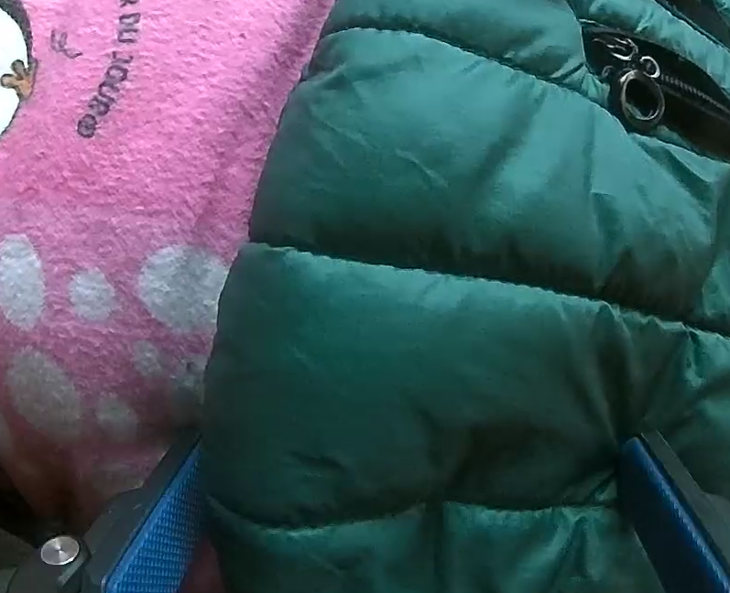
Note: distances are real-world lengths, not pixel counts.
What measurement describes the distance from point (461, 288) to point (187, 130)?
2.29 inches

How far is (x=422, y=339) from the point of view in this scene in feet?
0.29

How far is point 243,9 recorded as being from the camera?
0.10 metres

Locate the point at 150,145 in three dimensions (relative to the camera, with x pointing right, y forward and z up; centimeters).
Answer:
(-4.0, 9.8, 2.8)

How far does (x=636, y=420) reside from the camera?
0.10 meters

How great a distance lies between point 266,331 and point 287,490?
2.7cm

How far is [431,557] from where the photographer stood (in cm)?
9.5

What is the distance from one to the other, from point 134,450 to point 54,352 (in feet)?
0.08

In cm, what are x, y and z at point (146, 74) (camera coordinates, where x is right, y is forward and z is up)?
(-4.3, 9.7, 4.2)

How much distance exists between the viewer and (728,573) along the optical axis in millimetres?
61

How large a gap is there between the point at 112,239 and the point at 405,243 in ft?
0.18

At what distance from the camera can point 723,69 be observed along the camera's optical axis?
122 millimetres

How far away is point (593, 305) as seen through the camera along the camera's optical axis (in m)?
0.09

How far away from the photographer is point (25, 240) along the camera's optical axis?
0.308ft

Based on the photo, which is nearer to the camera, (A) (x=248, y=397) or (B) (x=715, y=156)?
(A) (x=248, y=397)

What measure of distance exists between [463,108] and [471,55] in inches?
0.46

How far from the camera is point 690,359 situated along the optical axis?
0.329 ft

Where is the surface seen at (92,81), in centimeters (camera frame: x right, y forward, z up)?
(-5.4, 9.5, 4.1)

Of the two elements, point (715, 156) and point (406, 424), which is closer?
point (406, 424)

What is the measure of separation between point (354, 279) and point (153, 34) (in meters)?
0.07

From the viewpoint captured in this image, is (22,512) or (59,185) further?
(22,512)
